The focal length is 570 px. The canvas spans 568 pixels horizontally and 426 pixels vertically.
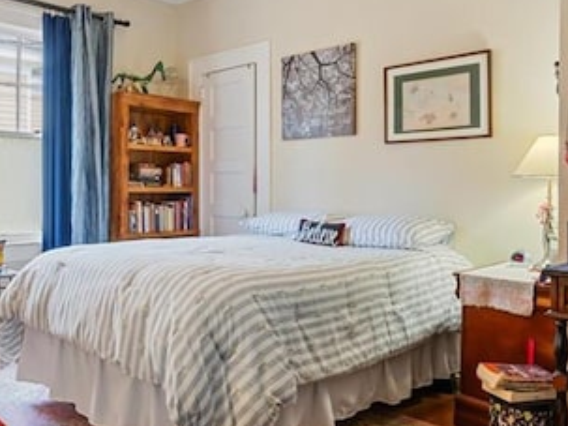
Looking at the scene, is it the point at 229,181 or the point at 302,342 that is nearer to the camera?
the point at 302,342

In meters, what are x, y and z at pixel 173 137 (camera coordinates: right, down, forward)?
(-1.02, -0.68, 5.08)

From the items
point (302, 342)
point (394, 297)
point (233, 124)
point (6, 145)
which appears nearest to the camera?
point (302, 342)

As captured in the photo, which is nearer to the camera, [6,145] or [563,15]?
[563,15]

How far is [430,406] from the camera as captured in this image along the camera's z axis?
126 inches

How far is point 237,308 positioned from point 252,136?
2785mm

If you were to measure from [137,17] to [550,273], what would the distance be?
159 inches

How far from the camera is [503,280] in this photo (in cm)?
274

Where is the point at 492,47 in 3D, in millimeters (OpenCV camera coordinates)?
(1201, -980, 3542)

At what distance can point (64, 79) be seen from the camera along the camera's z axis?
4273 millimetres

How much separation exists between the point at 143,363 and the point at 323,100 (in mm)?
2662

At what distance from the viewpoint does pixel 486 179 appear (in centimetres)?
359

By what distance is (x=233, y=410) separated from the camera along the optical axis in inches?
82.3

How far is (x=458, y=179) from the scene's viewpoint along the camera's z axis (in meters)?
3.69

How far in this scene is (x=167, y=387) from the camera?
2056 mm

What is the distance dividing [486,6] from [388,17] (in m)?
0.65

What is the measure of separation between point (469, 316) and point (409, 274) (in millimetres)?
335

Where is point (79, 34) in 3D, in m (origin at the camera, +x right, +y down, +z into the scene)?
(-1.61, -1.40, 4.27)

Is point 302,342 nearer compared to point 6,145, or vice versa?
point 302,342

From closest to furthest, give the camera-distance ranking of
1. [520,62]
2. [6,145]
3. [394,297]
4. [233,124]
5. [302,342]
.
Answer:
[302,342], [394,297], [520,62], [6,145], [233,124]

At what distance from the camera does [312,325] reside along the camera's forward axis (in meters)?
2.43

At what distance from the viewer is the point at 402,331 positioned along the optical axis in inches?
113

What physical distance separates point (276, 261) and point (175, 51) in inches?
128
